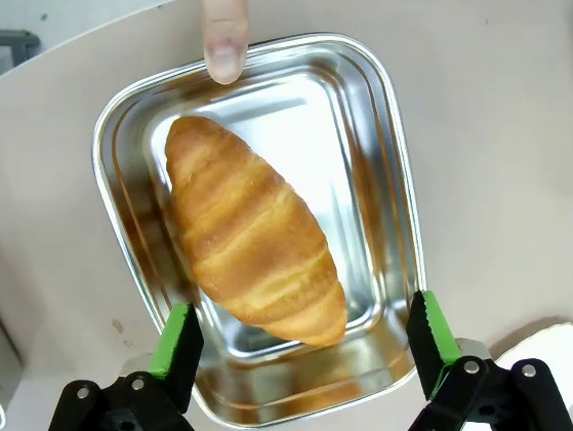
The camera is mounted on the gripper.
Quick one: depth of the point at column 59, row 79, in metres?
About 0.171 metres
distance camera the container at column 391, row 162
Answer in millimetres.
About 161 millimetres
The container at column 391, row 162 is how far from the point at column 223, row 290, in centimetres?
About 9.7 centimetres
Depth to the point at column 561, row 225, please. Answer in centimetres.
About 24.4 centimetres
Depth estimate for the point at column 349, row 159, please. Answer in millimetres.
About 204 millimetres
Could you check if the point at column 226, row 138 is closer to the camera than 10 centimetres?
No
